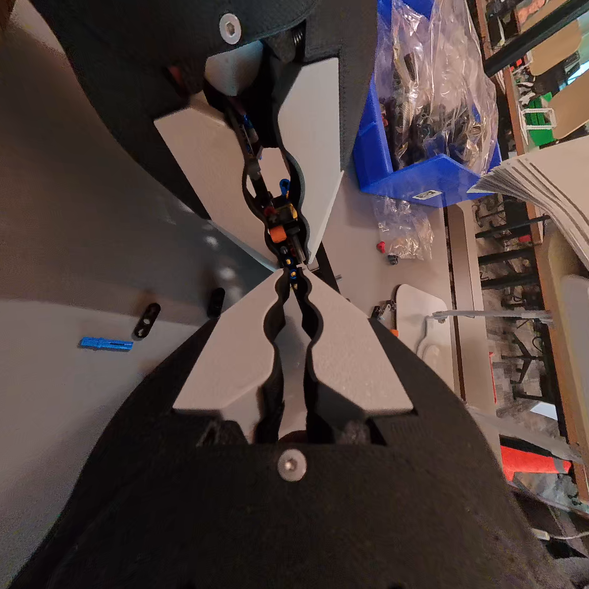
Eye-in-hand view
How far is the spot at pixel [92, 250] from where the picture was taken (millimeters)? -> roughly 148 mm
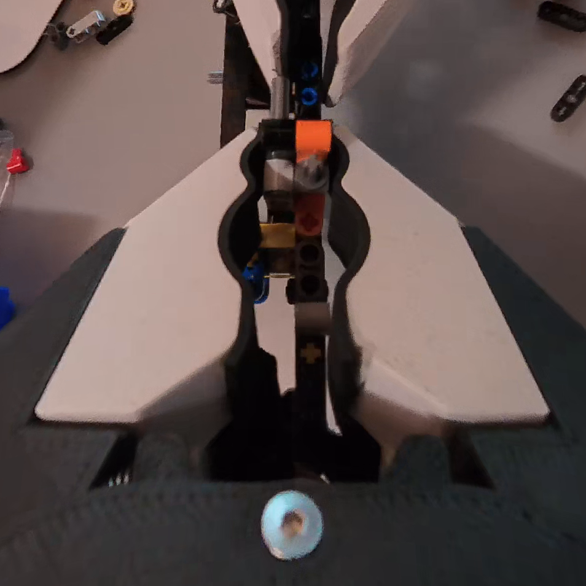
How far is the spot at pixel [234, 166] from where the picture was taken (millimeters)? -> roughly 109 mm
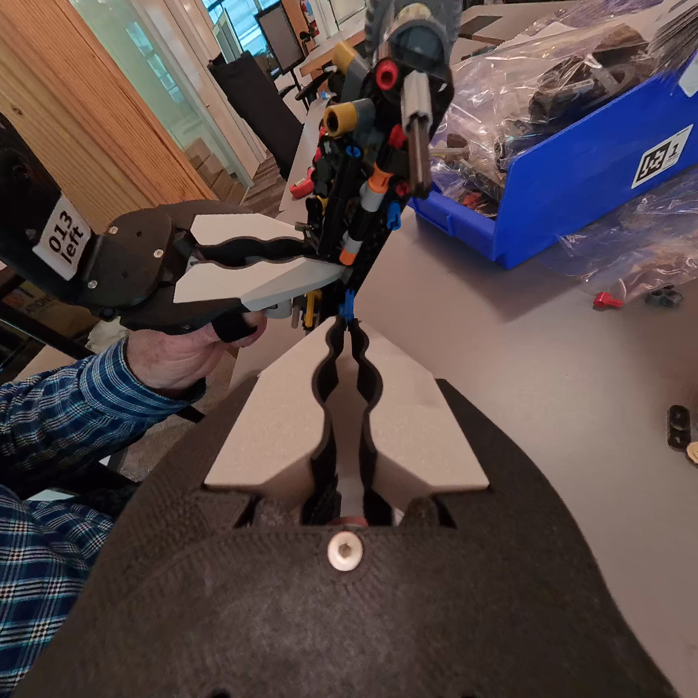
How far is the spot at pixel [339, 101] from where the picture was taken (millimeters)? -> roughly 109 mm
